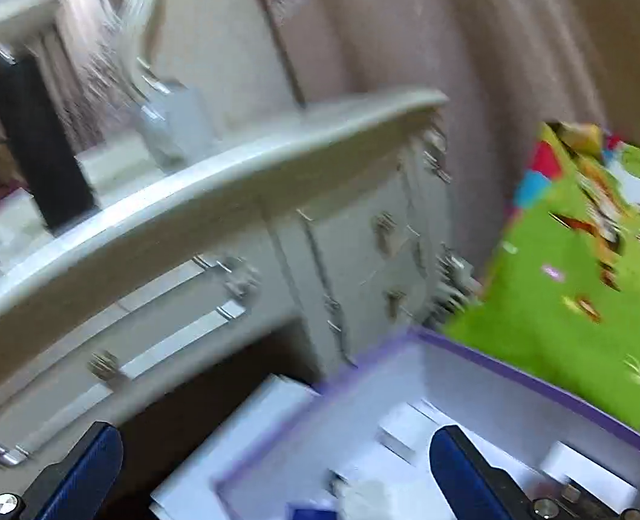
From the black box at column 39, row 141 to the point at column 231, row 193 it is 21.0 cm.
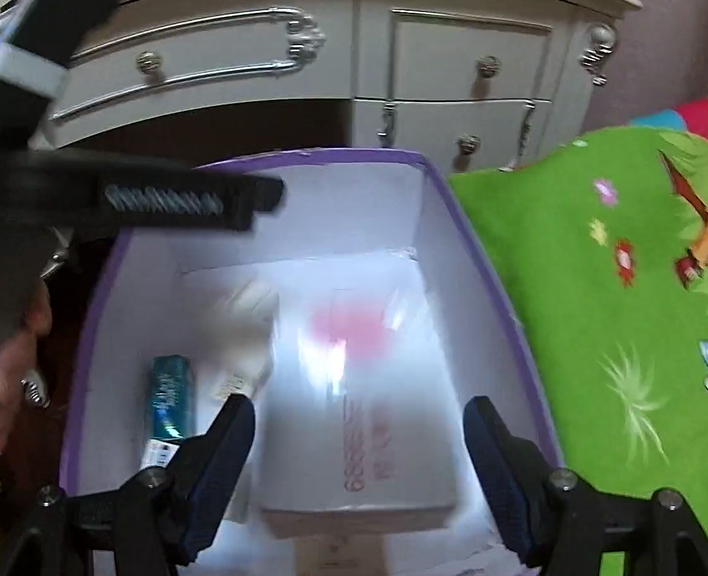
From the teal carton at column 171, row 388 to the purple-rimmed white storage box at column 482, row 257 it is 23.5 cm.
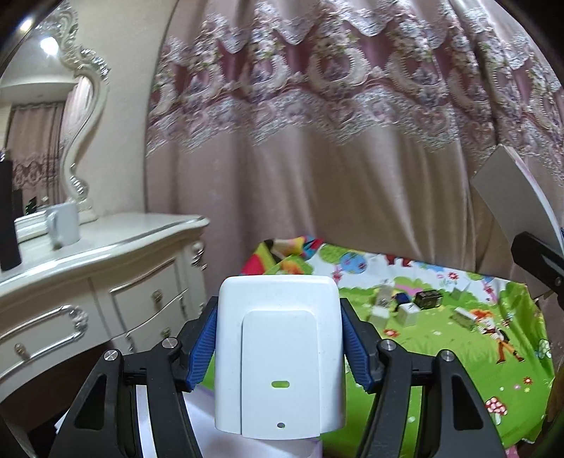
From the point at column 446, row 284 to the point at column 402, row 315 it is 32.6 cm.
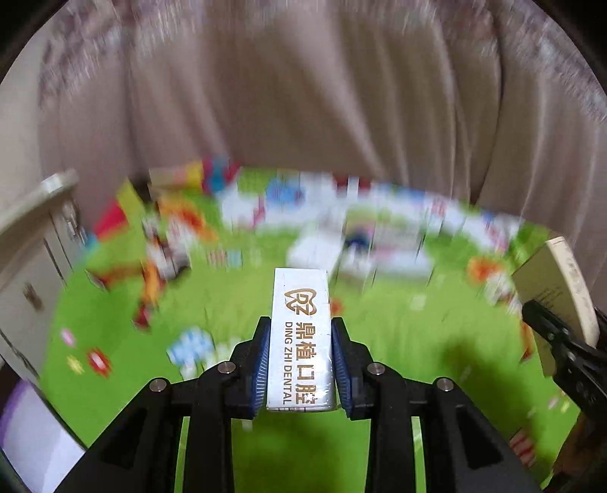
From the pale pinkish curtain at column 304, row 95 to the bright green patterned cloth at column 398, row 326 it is 46.1 cm.
